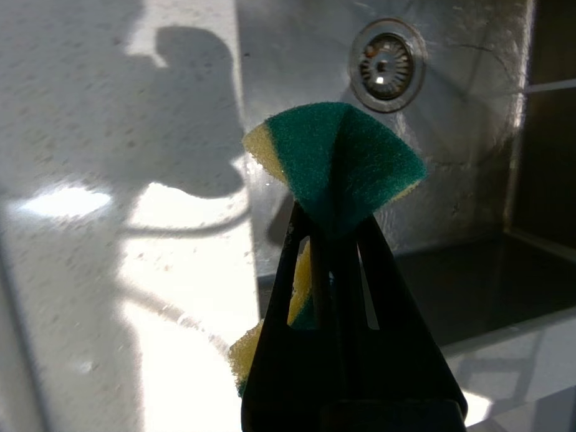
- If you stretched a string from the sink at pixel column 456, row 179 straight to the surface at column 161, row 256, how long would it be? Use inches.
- about 19.6 inches
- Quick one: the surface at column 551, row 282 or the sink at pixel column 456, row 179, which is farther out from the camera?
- the sink at pixel column 456, row 179
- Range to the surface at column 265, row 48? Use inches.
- about 19.1 inches
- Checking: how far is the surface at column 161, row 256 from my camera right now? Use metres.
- about 0.280 metres
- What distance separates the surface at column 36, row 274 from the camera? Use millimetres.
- about 257 millimetres
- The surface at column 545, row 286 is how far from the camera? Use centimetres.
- about 51.5 centimetres
